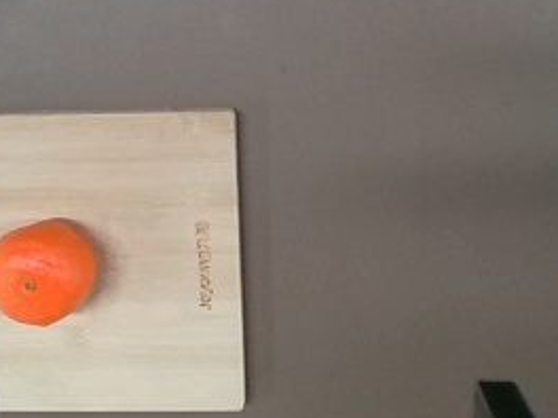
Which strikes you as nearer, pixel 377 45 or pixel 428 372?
pixel 377 45

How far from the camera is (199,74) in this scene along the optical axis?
0.602 m

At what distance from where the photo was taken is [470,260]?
0.638 metres

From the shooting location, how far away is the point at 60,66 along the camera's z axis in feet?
1.979

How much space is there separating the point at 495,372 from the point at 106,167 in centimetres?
34.3

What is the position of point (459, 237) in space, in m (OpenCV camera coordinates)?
(0.139, 0.021, 0.633)

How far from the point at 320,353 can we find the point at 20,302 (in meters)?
0.233

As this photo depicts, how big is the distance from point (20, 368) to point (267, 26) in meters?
0.331

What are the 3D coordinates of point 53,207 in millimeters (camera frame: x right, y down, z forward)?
(-169, -2, 622)

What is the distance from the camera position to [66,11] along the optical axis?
592mm

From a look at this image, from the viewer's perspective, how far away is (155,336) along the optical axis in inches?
25.60

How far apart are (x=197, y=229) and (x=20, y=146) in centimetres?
14.6

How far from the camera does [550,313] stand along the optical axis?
0.649m

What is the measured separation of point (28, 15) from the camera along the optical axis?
593 millimetres

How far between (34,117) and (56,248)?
10.0 cm

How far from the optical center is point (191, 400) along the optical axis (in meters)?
0.665

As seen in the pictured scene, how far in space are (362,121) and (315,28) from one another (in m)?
0.078

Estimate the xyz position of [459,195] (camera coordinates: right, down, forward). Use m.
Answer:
(0.137, -0.011, 0.624)

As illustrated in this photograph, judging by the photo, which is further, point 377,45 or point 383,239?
point 383,239

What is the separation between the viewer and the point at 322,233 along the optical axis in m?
0.635
